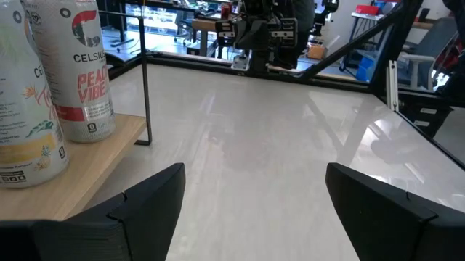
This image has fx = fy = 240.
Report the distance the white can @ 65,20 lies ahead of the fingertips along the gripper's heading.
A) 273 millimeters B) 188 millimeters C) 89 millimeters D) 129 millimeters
D) 129 millimeters
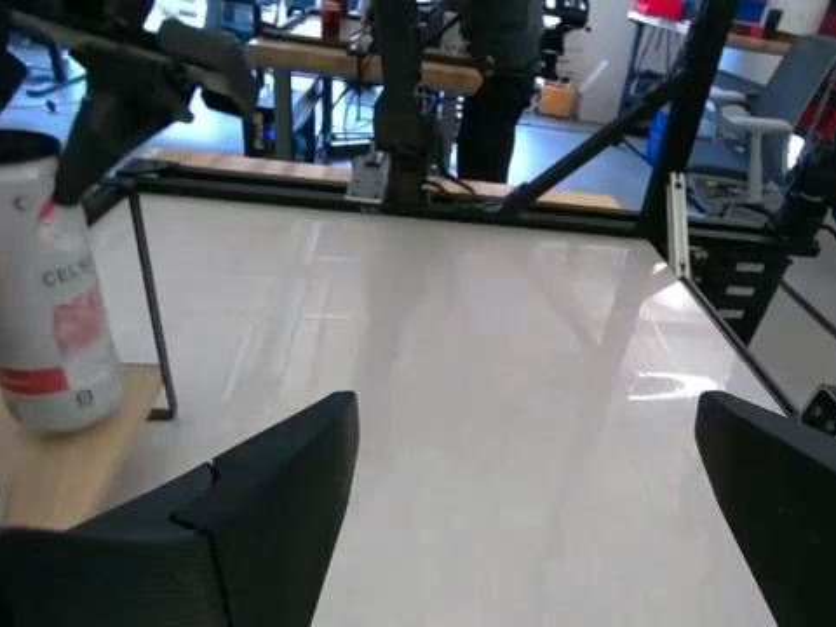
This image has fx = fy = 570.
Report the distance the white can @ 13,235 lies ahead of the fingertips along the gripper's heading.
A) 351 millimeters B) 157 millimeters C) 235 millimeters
B) 157 millimeters
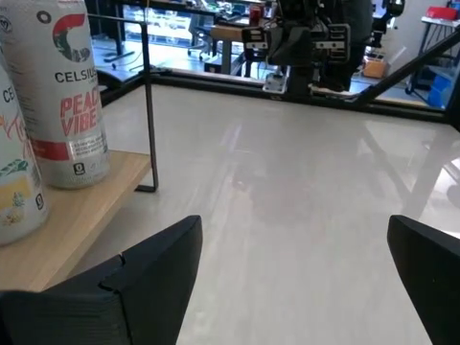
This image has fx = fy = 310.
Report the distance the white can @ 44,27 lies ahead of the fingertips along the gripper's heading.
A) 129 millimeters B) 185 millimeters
A) 129 millimeters
